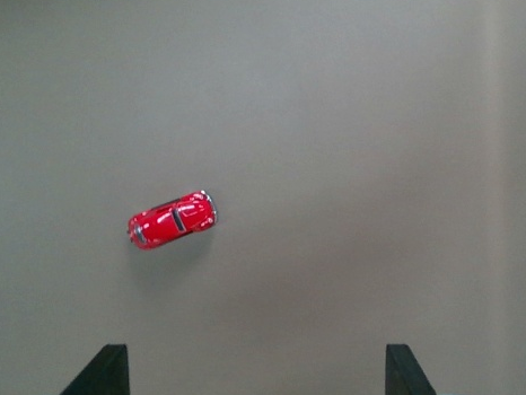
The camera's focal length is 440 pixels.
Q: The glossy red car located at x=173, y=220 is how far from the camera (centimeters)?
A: It's about 52.1 cm away.
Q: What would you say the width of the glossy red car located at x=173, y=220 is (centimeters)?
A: It's about 4.4 cm across.
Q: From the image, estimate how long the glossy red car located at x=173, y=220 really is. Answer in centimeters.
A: Looks like 10.8 cm.
